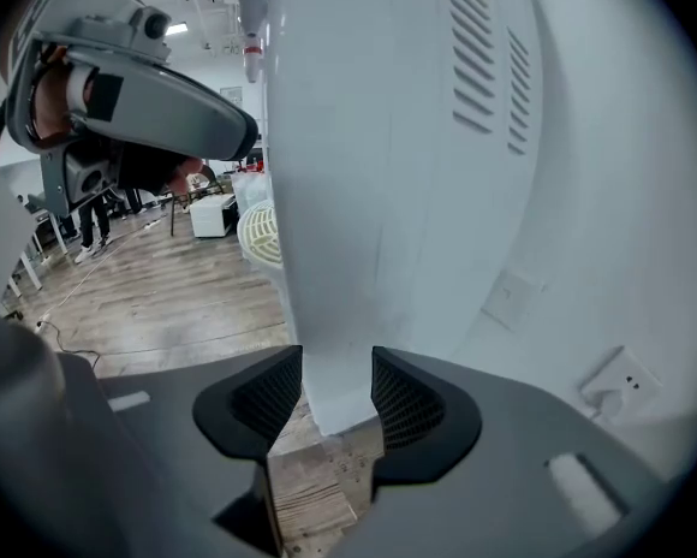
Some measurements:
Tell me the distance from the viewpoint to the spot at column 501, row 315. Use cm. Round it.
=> 22
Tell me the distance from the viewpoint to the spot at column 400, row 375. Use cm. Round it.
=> 7
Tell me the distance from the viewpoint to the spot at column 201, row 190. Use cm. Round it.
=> 113
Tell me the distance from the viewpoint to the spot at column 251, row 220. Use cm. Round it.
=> 18
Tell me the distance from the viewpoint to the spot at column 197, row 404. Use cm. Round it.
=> 4
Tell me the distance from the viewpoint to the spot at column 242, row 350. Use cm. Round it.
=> 49
